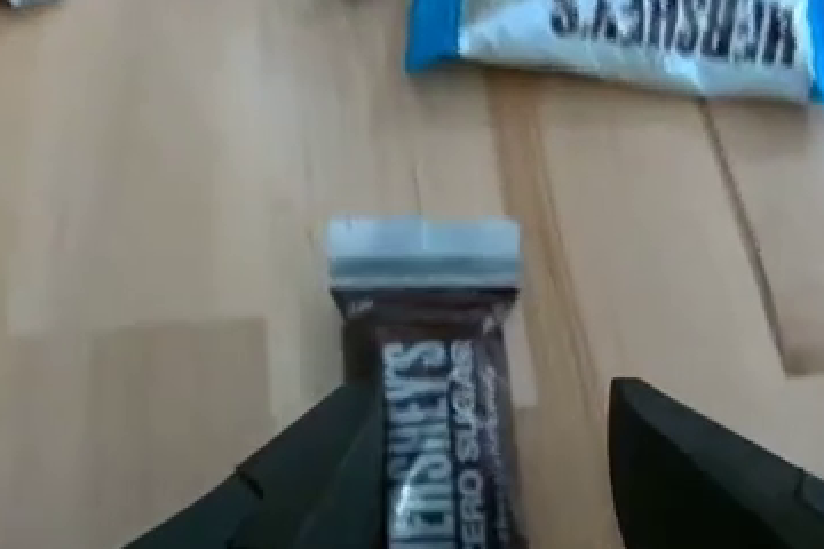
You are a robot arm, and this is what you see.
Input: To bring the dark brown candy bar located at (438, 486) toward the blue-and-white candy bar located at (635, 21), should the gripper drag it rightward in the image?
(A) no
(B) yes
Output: (B) yes
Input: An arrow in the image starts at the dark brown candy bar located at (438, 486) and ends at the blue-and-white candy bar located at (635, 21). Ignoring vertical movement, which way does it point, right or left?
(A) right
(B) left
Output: (A) right
